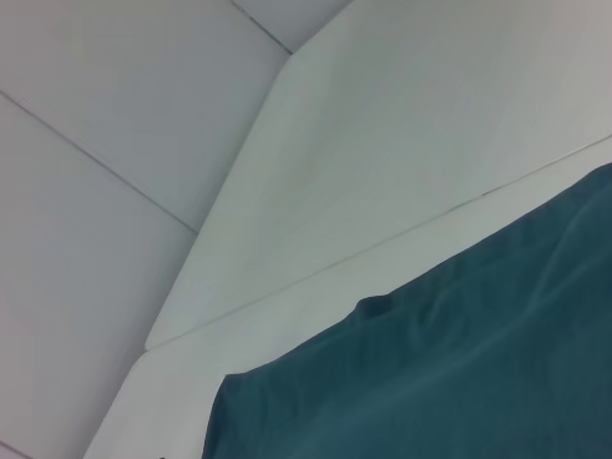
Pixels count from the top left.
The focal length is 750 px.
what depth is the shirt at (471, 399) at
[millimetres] Roughly 405 millimetres from the viewpoint.
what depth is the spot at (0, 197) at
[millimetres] Roughly 948 millimetres from the viewpoint.
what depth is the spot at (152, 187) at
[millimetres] Roughly 1079 millimetres from the viewpoint.
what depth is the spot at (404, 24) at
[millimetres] Roughly 892 millimetres from the viewpoint.
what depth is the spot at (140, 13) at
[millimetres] Roughly 1108 millimetres from the viewpoint.
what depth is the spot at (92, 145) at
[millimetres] Roughly 1039 millimetres from the viewpoint.
